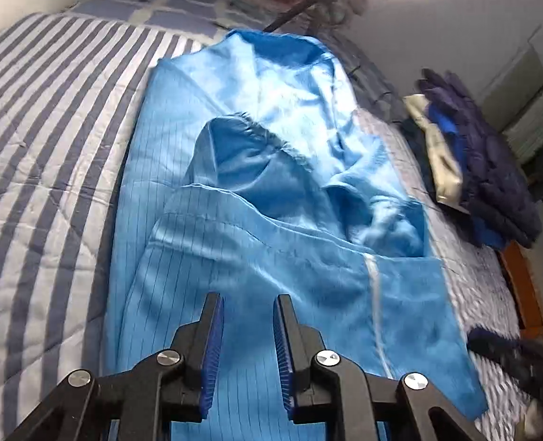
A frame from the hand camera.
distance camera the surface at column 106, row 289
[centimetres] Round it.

It's about 14 cm away.

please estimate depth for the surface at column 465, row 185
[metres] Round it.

That's 0.39 m.

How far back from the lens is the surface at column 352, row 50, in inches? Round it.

It's about 42 in away.

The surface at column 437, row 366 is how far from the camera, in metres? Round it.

Somewhere near 0.21 m.

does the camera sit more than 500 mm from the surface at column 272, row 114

no

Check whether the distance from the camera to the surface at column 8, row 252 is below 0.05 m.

no

